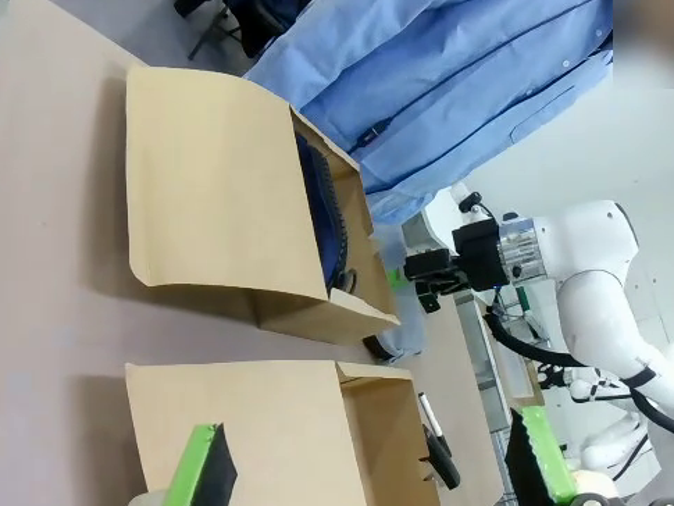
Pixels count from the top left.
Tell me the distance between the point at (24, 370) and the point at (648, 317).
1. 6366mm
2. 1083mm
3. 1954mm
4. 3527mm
4
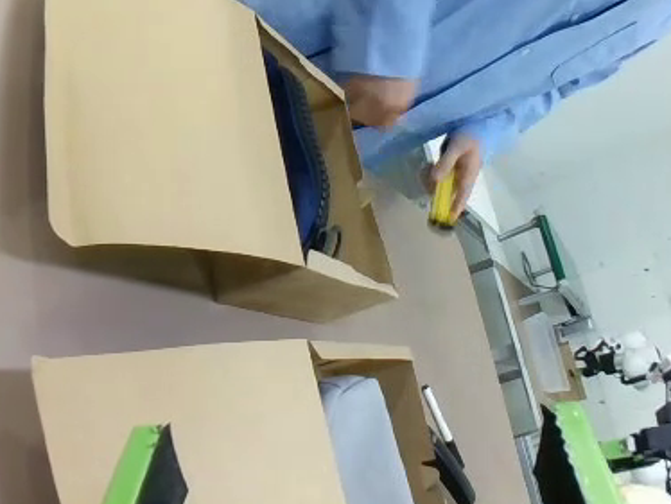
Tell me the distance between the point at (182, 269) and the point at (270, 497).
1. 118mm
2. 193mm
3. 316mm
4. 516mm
2
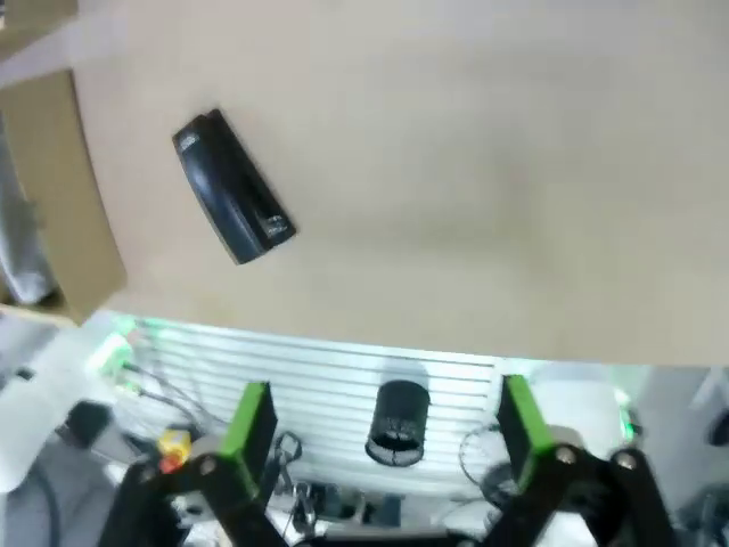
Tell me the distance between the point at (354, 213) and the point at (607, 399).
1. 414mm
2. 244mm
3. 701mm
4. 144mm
1
